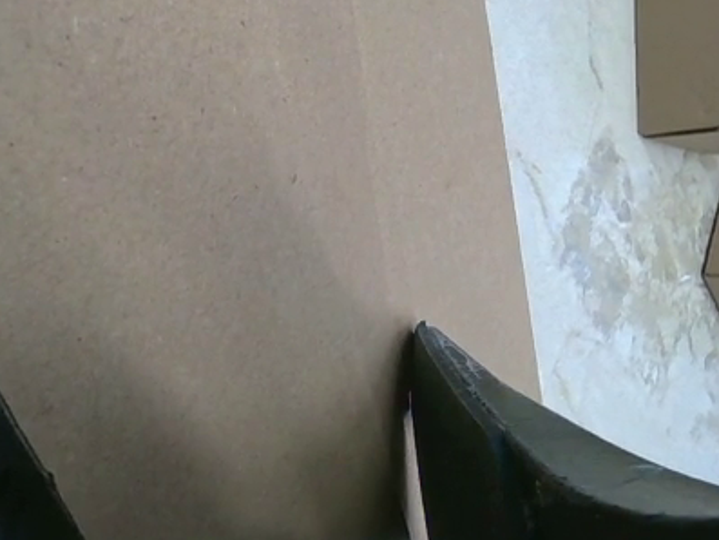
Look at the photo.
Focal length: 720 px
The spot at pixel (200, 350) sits 8.6 cm from the camera.
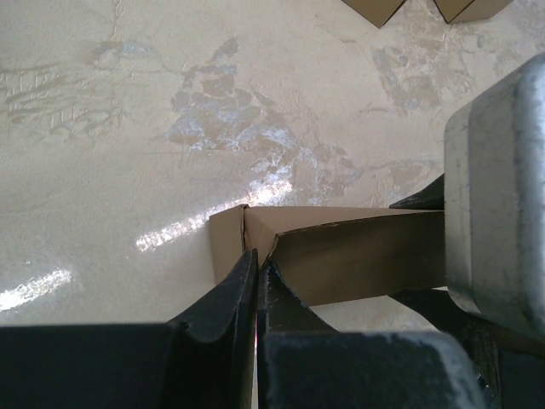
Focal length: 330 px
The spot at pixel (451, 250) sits 6.3 cm from the camera.
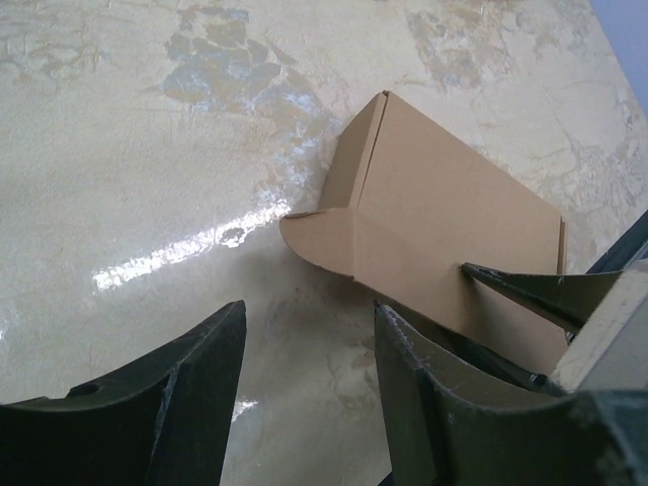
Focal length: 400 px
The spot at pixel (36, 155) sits 19.1 cm from the camera.
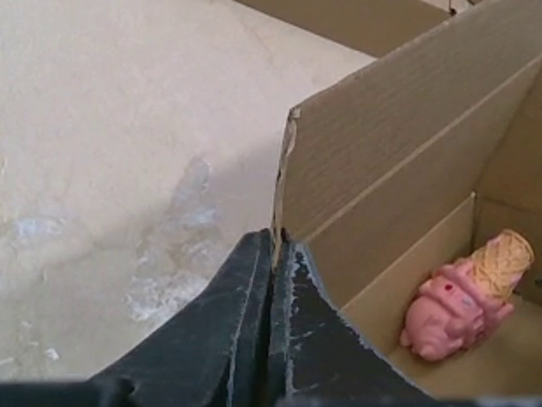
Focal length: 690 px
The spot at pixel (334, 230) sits 18.5 cm from the camera.
